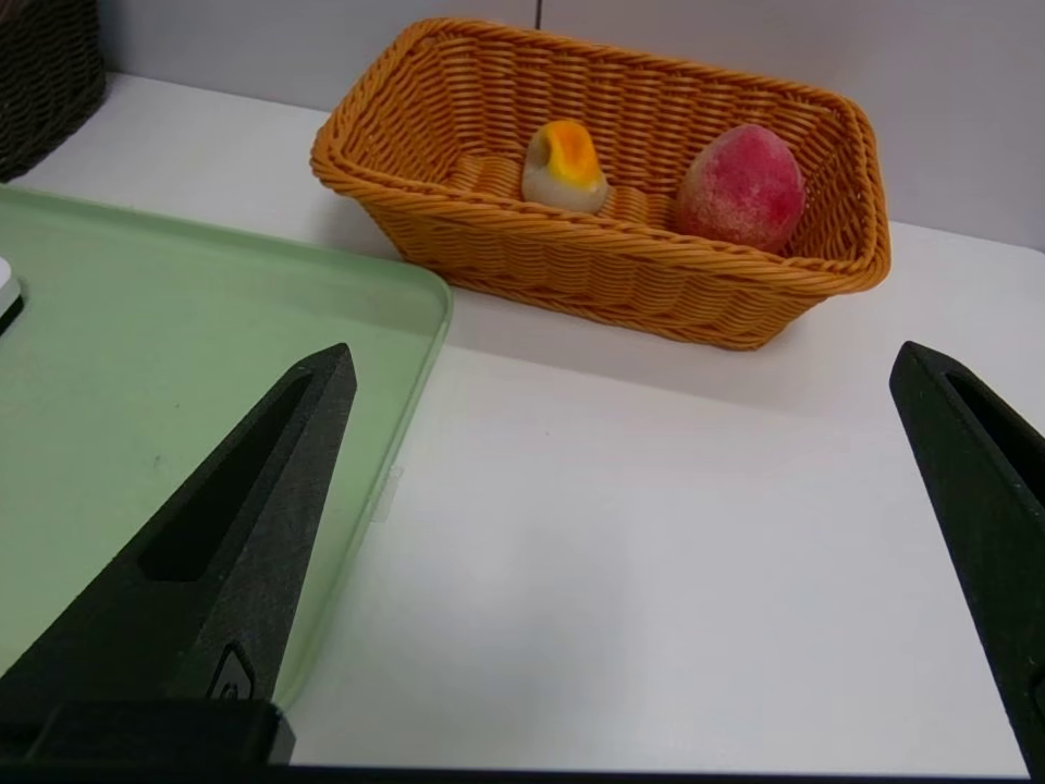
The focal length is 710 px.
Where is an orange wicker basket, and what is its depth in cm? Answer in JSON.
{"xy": [469, 83], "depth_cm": 47.3}
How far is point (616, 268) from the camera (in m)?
0.360
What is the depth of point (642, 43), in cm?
45.6
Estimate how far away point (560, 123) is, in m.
0.441
